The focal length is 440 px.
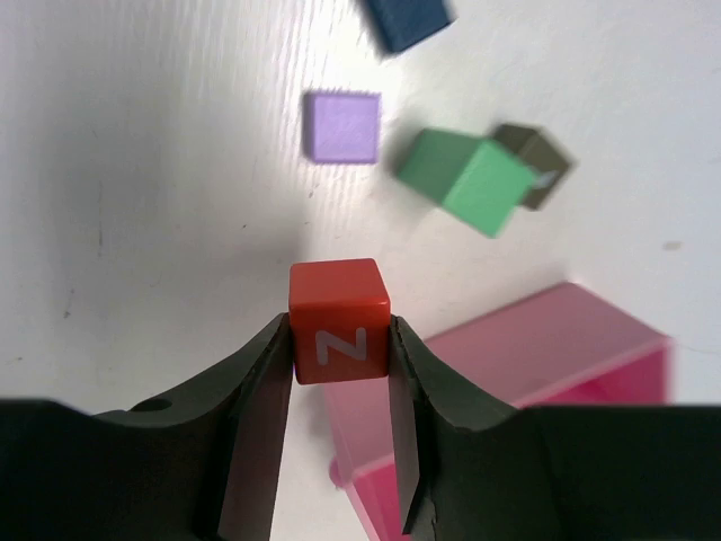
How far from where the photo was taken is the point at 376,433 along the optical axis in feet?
0.69

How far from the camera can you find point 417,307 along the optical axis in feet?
0.82

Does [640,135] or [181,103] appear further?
[640,135]

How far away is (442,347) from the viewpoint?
0.821 ft

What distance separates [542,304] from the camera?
0.841 feet

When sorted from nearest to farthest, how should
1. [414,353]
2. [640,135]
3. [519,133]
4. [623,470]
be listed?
[623,470], [414,353], [519,133], [640,135]

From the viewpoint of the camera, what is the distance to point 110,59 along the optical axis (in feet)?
0.57

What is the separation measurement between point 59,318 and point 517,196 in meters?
0.21

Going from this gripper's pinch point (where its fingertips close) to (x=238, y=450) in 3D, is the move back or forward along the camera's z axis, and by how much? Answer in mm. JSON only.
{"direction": "back", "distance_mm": 71}

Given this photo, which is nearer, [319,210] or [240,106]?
[240,106]

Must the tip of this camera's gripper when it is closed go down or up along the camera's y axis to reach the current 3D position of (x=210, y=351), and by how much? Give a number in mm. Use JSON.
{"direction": "down", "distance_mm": 22}

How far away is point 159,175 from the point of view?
19.4 centimetres

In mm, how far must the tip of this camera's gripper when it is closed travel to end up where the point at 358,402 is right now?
97

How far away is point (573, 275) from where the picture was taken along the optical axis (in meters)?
0.27

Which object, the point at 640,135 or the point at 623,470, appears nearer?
the point at 623,470

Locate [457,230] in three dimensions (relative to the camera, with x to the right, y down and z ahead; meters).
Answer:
(0.052, -0.025, 0.238)

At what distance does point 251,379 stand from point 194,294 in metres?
0.14

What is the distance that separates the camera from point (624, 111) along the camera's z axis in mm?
234

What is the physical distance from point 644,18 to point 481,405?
0.781ft

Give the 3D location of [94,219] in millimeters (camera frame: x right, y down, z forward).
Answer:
(-119, -26, 195)

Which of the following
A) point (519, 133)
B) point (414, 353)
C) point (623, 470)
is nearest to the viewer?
point (623, 470)

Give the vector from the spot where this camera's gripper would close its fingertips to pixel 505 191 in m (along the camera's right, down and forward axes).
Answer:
(0.062, -0.050, 0.020)

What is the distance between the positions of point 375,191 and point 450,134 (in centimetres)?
4.8

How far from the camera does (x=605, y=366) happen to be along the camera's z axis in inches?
7.96

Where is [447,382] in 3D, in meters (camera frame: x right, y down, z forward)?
(0.018, 0.022, 0.090)

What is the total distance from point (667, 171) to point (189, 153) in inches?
10.32

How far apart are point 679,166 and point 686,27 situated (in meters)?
0.07
